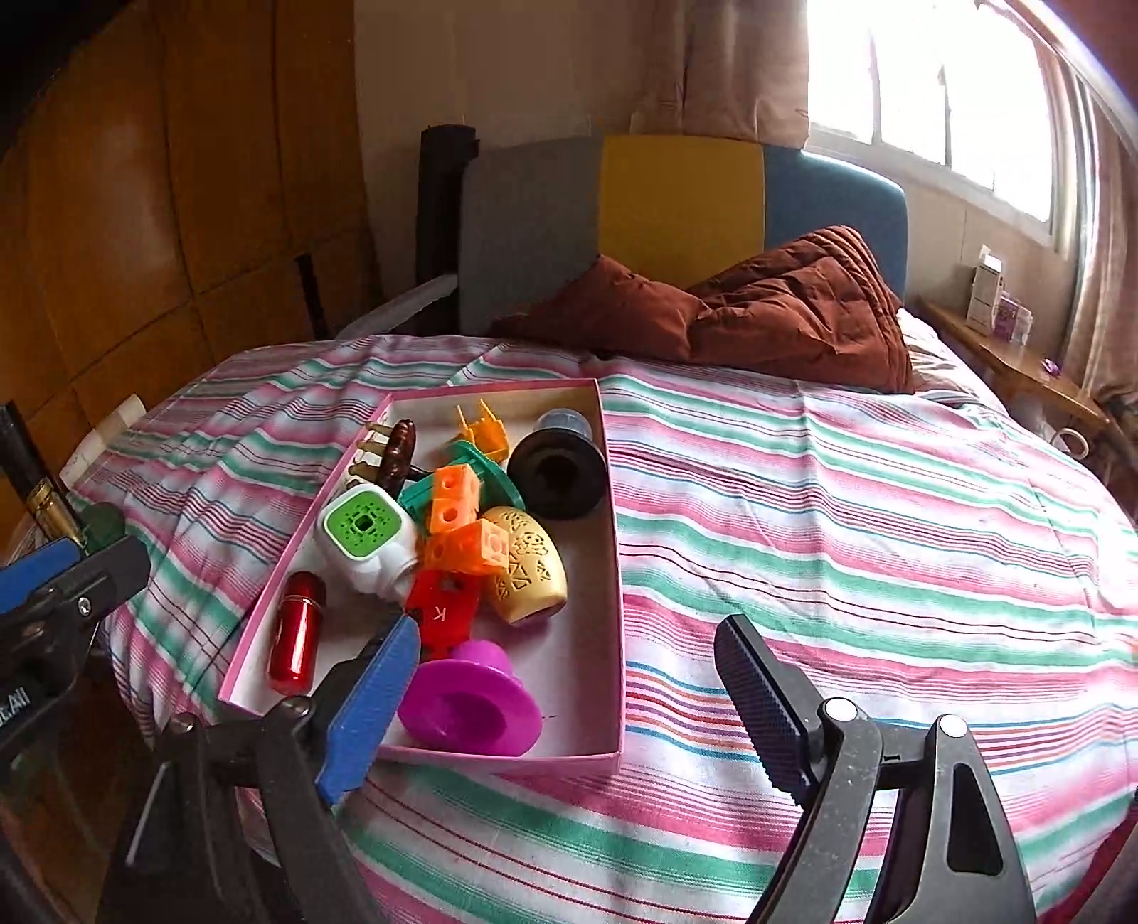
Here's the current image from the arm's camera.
**Question:** Is the black spool too wide to fit between gripper fingers that open to 8 cm? True or false?
**Answer:** false

**Question:** How should the orange cubes at pixel (463, 519) be displaced, using the camera's left/right, up/down and forward/back directions, so that it sits where the black spool at pixel (559, 463) is? [centimetres] A rough figure will do.
**Answer:** 5 cm right / 3 cm up / 4 cm forward

